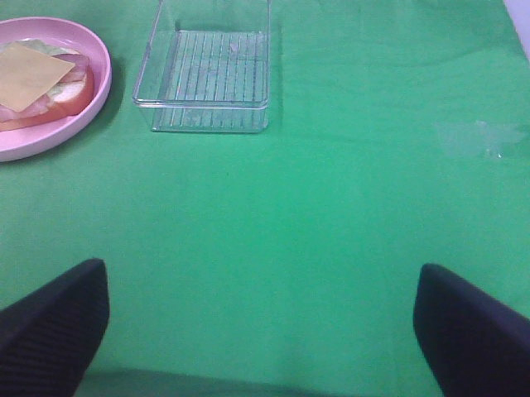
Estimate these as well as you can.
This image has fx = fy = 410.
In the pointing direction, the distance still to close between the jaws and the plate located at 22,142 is 30.5 centimetres.
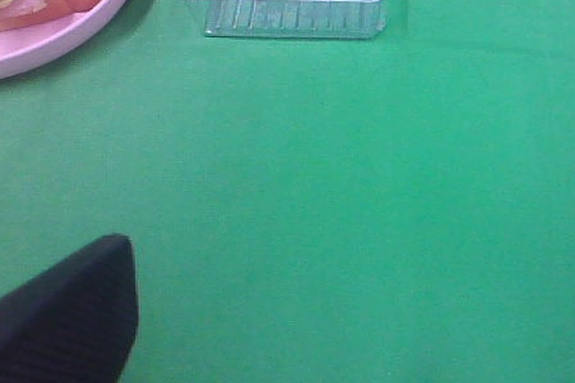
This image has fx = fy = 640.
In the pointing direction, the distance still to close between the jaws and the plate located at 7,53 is 30.7 centimetres.
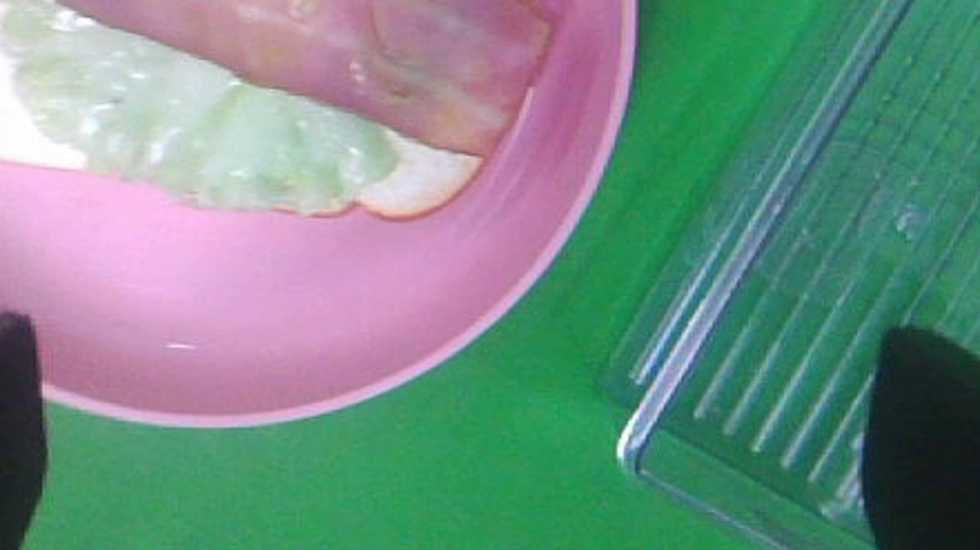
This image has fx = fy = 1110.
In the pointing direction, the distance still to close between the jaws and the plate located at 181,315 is 15.5 centimetres.
